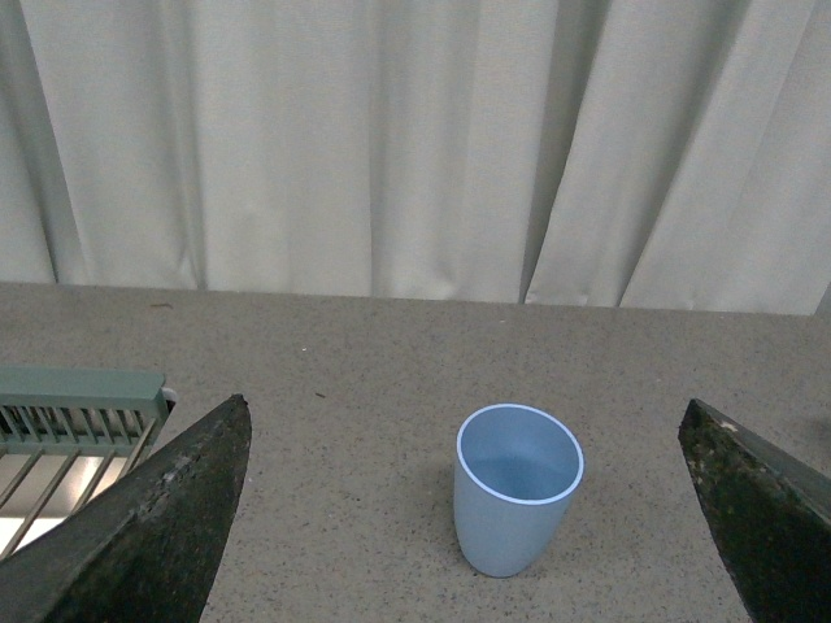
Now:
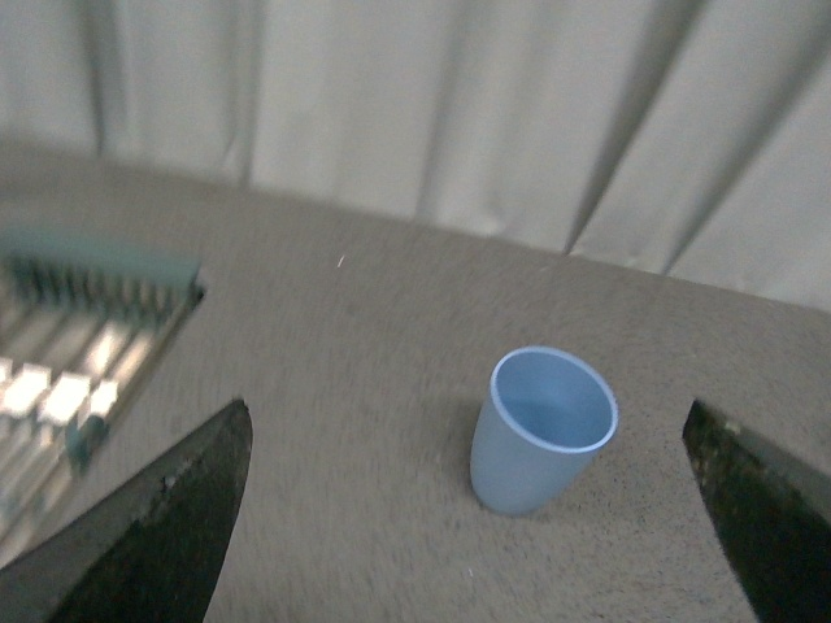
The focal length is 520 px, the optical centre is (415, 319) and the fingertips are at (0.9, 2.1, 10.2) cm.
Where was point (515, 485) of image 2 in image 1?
[503, 545]
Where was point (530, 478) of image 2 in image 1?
[515, 536]
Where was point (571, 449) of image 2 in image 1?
[547, 499]
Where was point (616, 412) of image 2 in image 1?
[583, 453]
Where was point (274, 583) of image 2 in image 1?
out of view
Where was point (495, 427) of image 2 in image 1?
[470, 491]
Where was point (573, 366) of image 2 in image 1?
[534, 415]
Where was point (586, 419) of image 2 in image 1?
[555, 467]
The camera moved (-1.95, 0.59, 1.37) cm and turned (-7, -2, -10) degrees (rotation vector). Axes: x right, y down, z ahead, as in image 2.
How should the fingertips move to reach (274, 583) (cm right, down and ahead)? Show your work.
In image 1: out of view, so can't triangulate
Depth by eye ≈ 30.7 cm
Right of the camera = (x - centre x) * depth / focal length = (274 - 415) * 30.7 / 520 = -8.3 cm
Down from the camera = (y - centre y) * depth / focal length = (583 - 319) * 30.7 / 520 = 15.6 cm
From the fingertips = (right, down, depth) - fingertips = (-8.3, 15.6, 30.7) - (0.9, 2.1, 10.2) = (-9.2, 13.5, 20.5) cm
Between the fingers? no
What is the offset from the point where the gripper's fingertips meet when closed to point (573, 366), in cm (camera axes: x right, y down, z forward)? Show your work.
In image 1: (534, 415)
Lens distortion: small
With the camera's turn undone = (534, 415) rotated by (7, 2, 10) degrees = (538, 372)
Parallax in x = 538 - 573 = -35 px
Pixels from centre = 538 - 415 = 123 px
Depth = (focal length * move right - pixels from centre * move ahead) / parallax = (520 * (-1.95) - 123 * 1.37) / (-35) = (-1014 - 168.51) / (-35) = -1182.51 / (-35) = 33.8 cm
Right of the camera = (x - centre x) * depth / focal length = (573 - 415) * 33.8 / 520 = 10.3 cm
Down from the camera = (y - centre y) * depth / focal length = (366 - 319) * 33.8 / 520 = 3.1 cm
From the fingertips = (right, down, depth) - fingertips = (10.3, 3.1, 33.8) - (0.9, 2.1, 10.2) = (9.4, 1.0, 23.6) cm
Between the fingers? no
